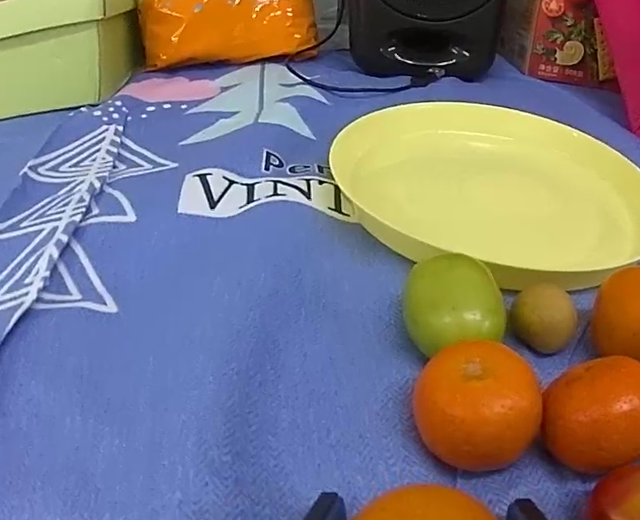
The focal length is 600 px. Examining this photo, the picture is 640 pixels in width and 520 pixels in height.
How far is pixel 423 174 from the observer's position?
13.06 inches

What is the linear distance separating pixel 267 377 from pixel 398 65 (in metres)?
0.341

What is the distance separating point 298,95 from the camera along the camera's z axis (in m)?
0.415

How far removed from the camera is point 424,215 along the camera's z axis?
0.294 m

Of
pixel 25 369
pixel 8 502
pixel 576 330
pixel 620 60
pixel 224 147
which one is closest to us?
pixel 8 502

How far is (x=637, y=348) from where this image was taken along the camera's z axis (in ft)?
0.643

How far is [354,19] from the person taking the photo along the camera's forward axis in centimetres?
45.9

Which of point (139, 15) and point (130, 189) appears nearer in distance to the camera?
point (130, 189)

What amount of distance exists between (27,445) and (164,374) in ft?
0.178

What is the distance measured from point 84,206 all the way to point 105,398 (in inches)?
5.32

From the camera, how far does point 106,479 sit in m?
0.166

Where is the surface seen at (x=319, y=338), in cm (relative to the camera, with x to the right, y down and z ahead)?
(0.0, 2.8, 21.9)

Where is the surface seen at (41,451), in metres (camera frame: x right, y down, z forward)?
(-0.092, 0.056, 0.173)

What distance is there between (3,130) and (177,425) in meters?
0.318

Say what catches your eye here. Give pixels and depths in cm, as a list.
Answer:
- pale yellow plate (501, 188): 32.7 cm

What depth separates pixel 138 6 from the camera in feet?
1.512

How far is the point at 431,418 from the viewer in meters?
0.169

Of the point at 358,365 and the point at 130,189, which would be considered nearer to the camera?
the point at 358,365
